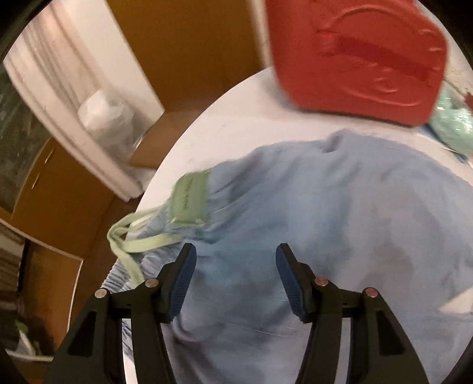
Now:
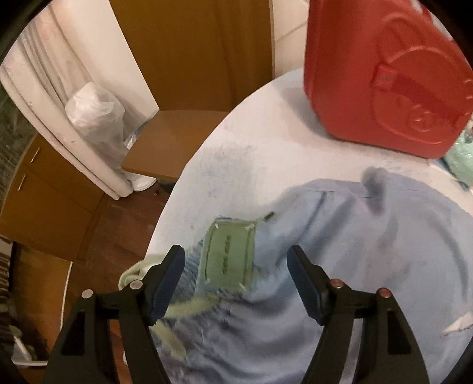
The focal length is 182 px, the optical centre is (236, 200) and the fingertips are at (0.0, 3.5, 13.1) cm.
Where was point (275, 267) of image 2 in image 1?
[228, 205]
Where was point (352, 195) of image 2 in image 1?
[312, 149]
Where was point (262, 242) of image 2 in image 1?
[217, 181]
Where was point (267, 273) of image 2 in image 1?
[221, 206]
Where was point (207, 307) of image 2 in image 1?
[170, 241]
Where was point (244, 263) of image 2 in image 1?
[201, 200]
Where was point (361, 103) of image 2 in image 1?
[314, 71]
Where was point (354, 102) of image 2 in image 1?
[307, 71]
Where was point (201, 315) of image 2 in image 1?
[164, 251]
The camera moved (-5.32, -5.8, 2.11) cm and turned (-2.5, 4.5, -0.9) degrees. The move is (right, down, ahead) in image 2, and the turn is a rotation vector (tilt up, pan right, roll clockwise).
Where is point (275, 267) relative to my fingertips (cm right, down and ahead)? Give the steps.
Match in image 1: (228, 205)
Lens distortion: small
With the camera's turn undone = (228, 205) rotated by (2.5, -4.5, 0.9) degrees = (214, 197)
Shift in y = 197 - 267 = -70 px
Pixels from centre = 197 - 200 = -3 px
Depth = (focal length · move down - pixels from centre · move ahead) / shift = (182 · (-5.8) - (-3) · 2.11) / (-70) = (-1055.6 - (-6.33)) / (-70) = -1049.27 / (-70) = 15.0 cm
Right of the camera ≈ 3.5 cm
Down from the camera ≈ 5.8 cm
From the fingertips = (right, down, depth) - fingertips = (3.5, 5.8, 15.0) - (0.0, 3.5, 13.1) = (3.5, 2.3, 1.9) cm
Between the fingers? no
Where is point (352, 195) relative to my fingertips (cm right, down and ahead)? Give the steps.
Match in image 1: (312, 149)
Lens distortion: too large to triangulate
Depth ≈ 16.7 cm
Right of the camera ≈ 12.5 cm
Down from the camera ≈ -0.6 cm
From the fingertips = (right, down, depth) - fingertips = (12.5, -0.6, 16.7) - (0.0, 3.5, 13.1) = (12.5, -4.1, 3.6) cm
Between the fingers? no
